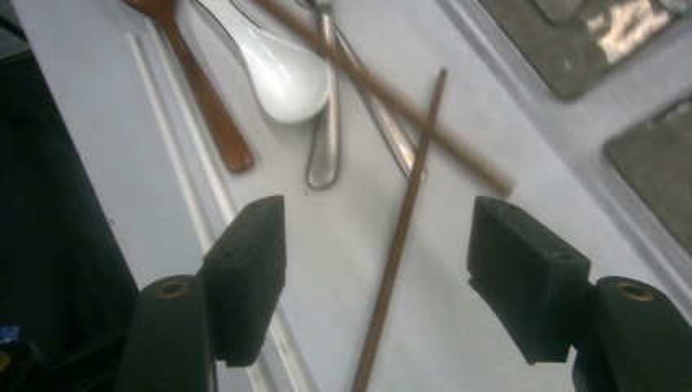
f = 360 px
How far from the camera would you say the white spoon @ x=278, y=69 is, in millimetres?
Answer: 205
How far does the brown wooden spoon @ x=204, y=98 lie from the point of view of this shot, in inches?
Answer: 8.1
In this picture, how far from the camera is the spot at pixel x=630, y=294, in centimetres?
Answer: 6.4
